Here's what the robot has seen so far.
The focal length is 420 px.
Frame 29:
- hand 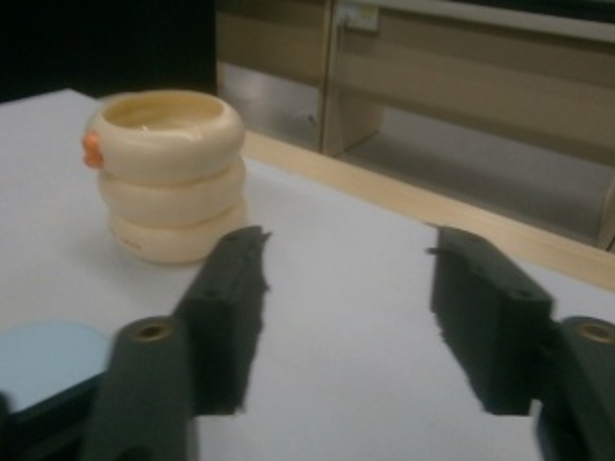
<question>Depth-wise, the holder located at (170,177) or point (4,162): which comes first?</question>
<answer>The holder located at (170,177).</answer>
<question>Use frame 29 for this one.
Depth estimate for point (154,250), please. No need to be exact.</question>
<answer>29 centimeters.</answer>
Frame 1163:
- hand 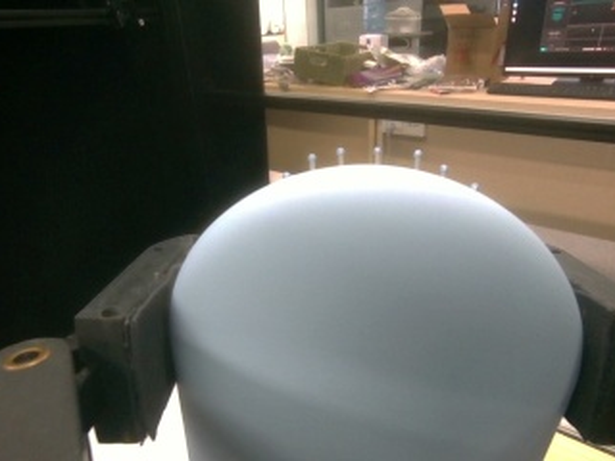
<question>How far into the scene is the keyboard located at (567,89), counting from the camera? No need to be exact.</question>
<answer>142 centimeters.</answer>
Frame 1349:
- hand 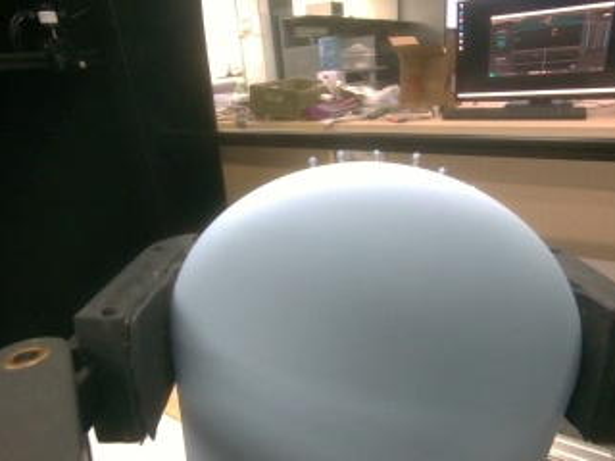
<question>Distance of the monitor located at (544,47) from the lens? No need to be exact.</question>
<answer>146 centimeters.</answer>
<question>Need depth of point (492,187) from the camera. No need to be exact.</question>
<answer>140 centimeters.</answer>
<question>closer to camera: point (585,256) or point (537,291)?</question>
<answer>Point (537,291).</answer>
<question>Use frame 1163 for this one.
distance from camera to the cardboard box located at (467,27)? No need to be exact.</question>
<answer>150 centimeters.</answer>
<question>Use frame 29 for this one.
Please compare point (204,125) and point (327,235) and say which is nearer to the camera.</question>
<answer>Point (204,125).</answer>
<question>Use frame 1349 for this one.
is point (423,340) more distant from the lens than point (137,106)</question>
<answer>No.</answer>
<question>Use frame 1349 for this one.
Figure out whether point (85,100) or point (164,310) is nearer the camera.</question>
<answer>Point (164,310).</answer>
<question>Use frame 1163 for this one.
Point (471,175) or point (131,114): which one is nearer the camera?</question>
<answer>Point (131,114).</answer>
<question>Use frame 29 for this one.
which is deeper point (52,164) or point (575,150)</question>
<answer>Point (575,150).</answer>
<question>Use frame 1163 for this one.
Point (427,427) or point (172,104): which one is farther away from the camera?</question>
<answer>Point (172,104).</answer>
